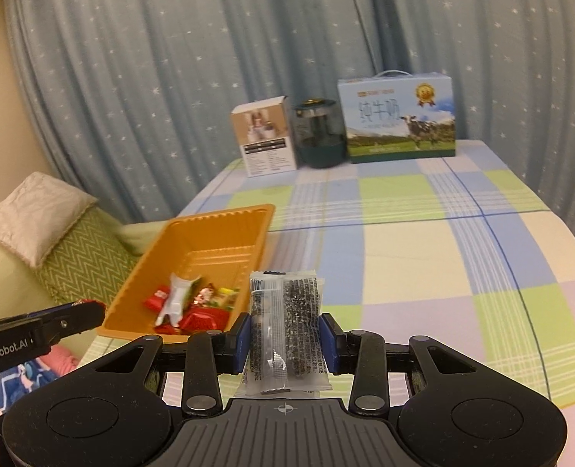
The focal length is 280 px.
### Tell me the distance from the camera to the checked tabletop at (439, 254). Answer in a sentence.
The checked tabletop at (439, 254) appears at a camera distance of 380mm.

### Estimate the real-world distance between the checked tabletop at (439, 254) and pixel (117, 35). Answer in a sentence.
In the real scene, the checked tabletop at (439, 254) and pixel (117, 35) are separated by 1222mm, point to point.

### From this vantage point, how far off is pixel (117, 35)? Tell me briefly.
Along the camera's viewing axis, pixel (117, 35) is 751mm out.

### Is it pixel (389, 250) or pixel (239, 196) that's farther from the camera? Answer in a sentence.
Comparing pixel (389, 250) with pixel (239, 196), the object at greater depth is pixel (239, 196).

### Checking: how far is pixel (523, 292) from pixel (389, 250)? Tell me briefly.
Measured in 3D, the distance from pixel (523, 292) to pixel (389, 250) is 215mm.

